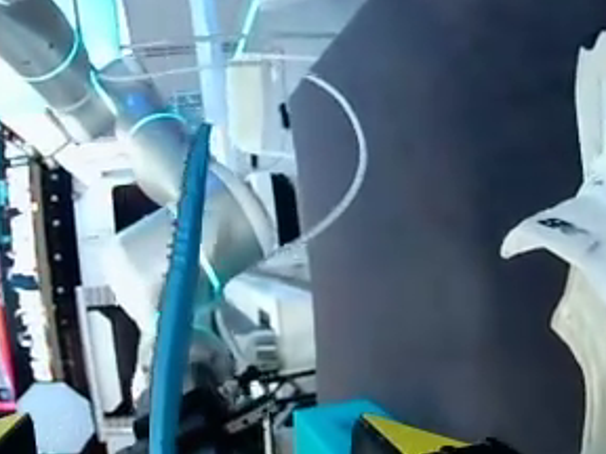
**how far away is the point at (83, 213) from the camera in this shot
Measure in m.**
6.663 m

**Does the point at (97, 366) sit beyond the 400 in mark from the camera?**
no

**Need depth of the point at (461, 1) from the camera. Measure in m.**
0.419 m

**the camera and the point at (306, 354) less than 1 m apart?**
no

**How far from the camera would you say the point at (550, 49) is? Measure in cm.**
32.4 cm

